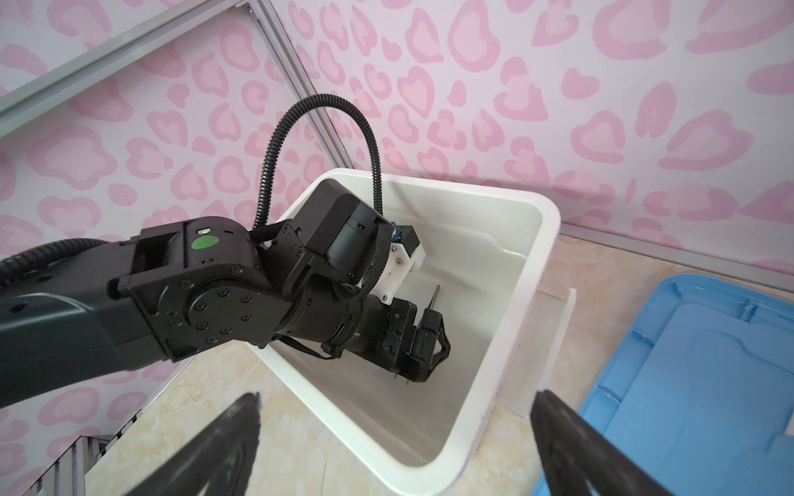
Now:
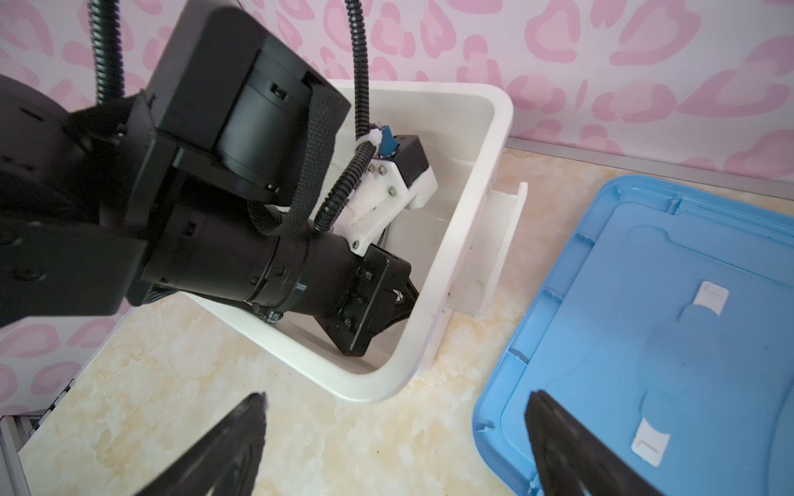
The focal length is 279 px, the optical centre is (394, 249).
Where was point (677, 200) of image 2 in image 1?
[752, 306]
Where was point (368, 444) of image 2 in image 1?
out of view
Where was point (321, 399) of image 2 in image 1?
[357, 473]
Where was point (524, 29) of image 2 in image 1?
[569, 134]
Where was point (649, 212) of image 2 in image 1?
[718, 316]
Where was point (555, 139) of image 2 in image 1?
[605, 228]
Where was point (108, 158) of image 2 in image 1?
moved
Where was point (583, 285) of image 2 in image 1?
[644, 390]
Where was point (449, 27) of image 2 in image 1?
[499, 129]
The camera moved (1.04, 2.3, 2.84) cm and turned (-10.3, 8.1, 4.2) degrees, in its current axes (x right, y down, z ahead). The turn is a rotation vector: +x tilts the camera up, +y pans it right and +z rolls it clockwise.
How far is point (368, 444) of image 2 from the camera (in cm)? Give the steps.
Match in image 1: out of view, so can't triangulate
Depth by eye ≈ 28.9 cm
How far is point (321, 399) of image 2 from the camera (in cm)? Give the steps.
Match in image 1: (357, 473)
Lens distortion: small, but non-square pixels can throw off triangulation
Depth by eye ≈ 32.4 cm
